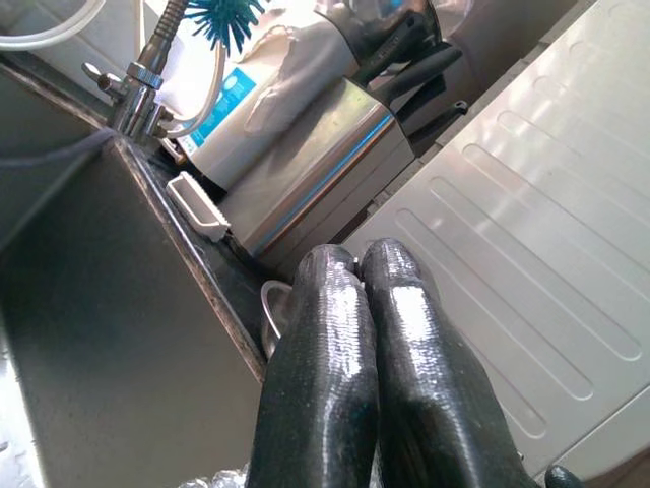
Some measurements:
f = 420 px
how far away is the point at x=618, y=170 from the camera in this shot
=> approx. 611 mm
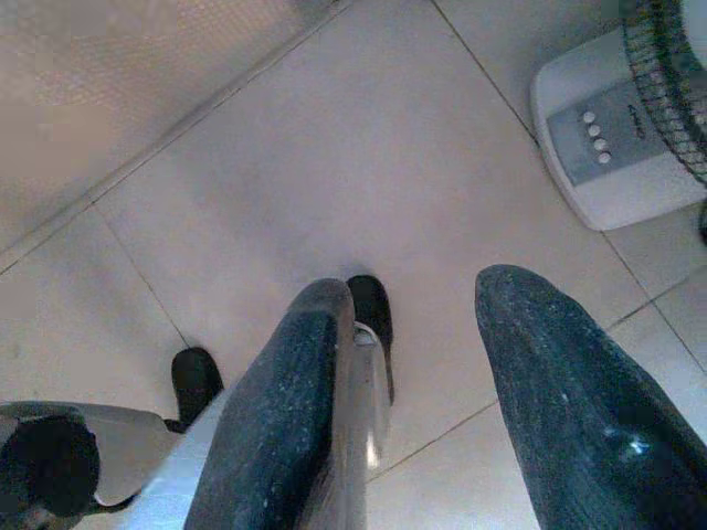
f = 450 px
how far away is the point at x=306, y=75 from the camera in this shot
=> approx. 627 mm
